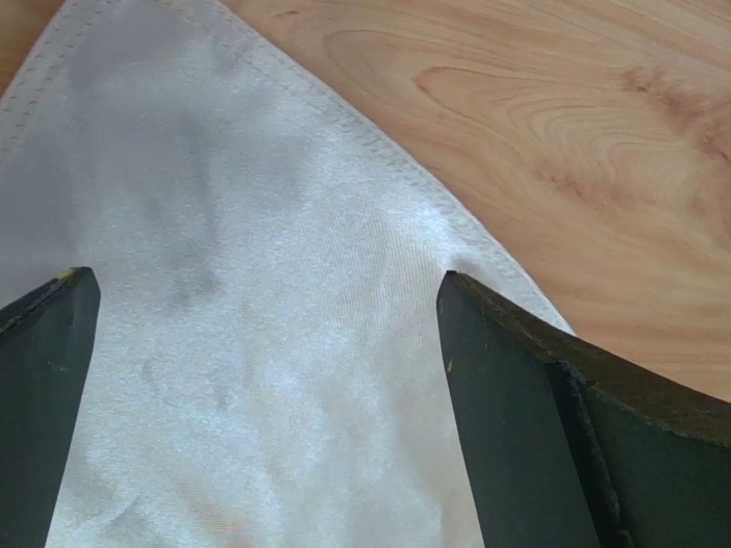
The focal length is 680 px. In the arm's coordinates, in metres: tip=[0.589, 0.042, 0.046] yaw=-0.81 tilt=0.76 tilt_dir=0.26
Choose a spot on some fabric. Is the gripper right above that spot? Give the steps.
Fabric: at (174, 167)
Where the gripper would land: (225, 256)
Gap right in the picture ≈ -0.013 m
Gap up in the picture ≈ 0.023 m
Picture right, in the arm's axes = (cos(yaw), sin(yaw)) = (cos(-0.81), sin(-0.81)) = (0.689, -0.724)
Picture up, in the arm's axes = (-sin(yaw), cos(yaw)) = (0.724, 0.689)
Move = gap right × picture right + gap up × picture up = -0.013 × (0.689, -0.724) + 0.023 × (0.724, 0.689) = (0.008, 0.025) m
Goal = tip + move = (0.589, 0.042) + (0.008, 0.025) = (0.597, 0.067) m
Distance to move = √(0.008² + 0.025²) = 0.026 m
Lined up (within 0.02 m)? 0.026 ≥ 0.02, so no
